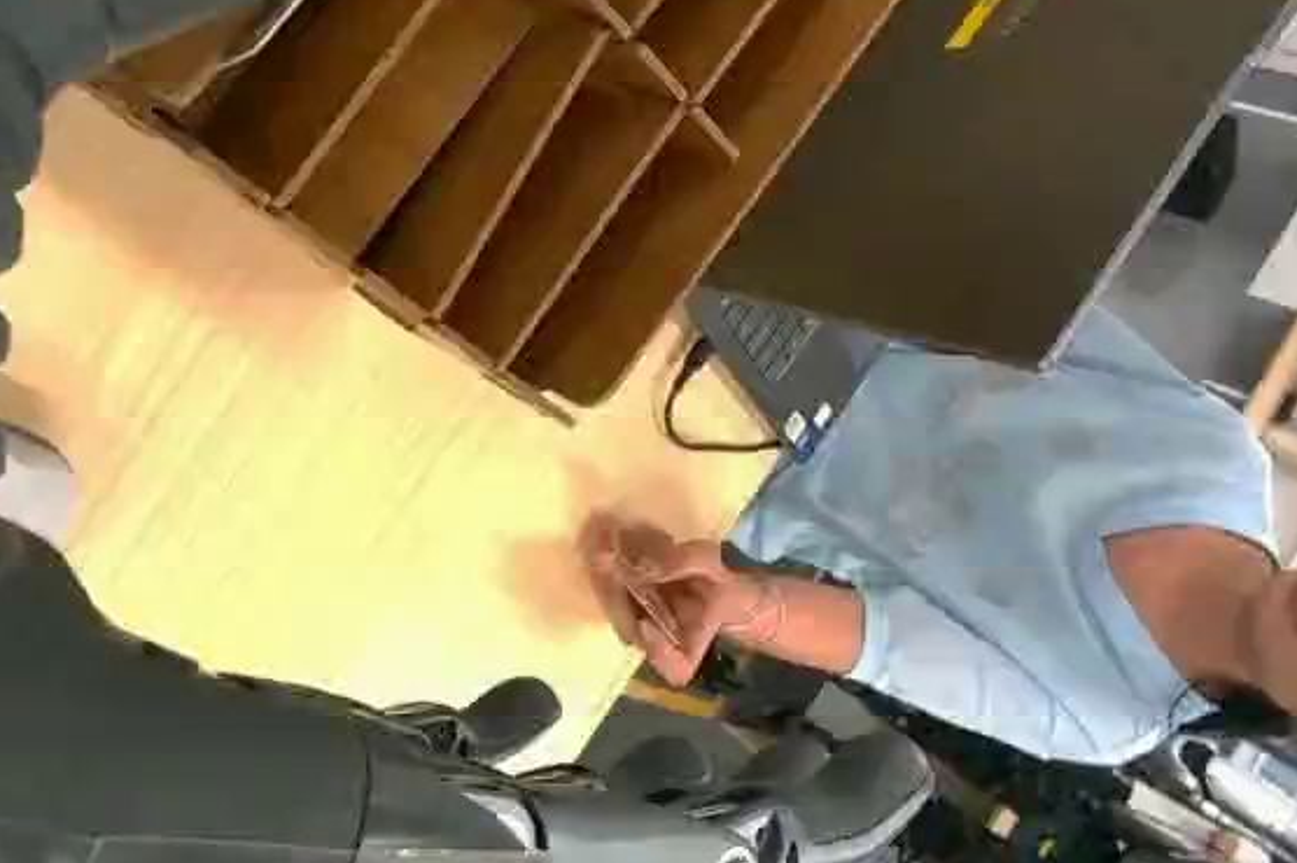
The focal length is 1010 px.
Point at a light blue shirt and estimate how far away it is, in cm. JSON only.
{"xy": [969, 486], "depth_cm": 97.5}
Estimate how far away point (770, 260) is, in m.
0.448
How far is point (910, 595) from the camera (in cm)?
94.1
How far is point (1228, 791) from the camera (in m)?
1.841
